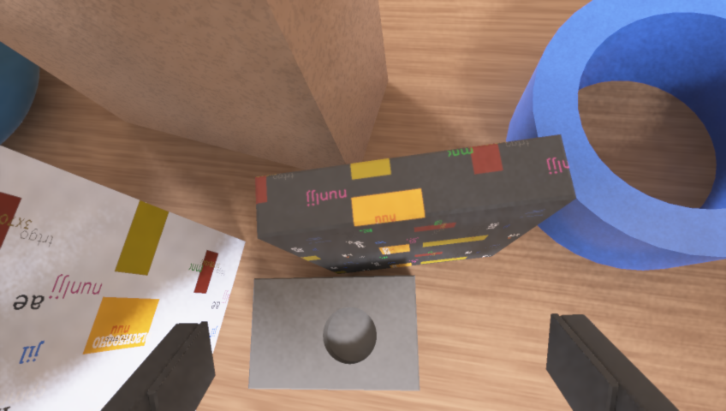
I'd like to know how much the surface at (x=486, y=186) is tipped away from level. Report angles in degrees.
approx. 0°
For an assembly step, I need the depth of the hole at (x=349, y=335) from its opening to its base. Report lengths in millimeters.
approx. 8 millimetres
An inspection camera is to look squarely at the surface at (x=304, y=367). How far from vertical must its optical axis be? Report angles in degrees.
approx. 0°
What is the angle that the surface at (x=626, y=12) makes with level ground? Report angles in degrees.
approx. 0°
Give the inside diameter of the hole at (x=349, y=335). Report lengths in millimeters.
approx. 20 millimetres
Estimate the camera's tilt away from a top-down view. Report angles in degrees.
approx. 16°
